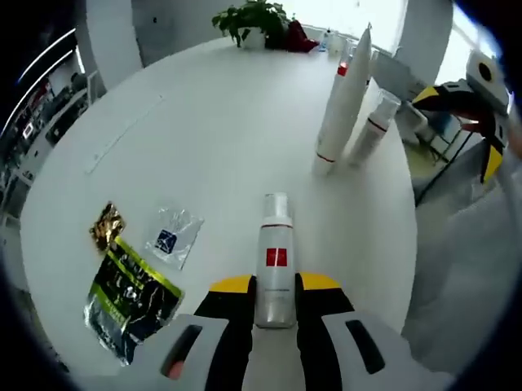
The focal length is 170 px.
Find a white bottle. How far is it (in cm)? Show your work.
Position in the image: (276, 265)
Edges: (258, 260), (294, 260)
Span in the image = 294 - 258 = 36 px
Real span ~ 2.6 cm
Depth = focal length * real span / span in the image = 170 * 2.6 / 36 = 12.3 cm
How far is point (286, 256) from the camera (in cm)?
12.0
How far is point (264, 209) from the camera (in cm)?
16.6
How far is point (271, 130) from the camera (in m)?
0.264
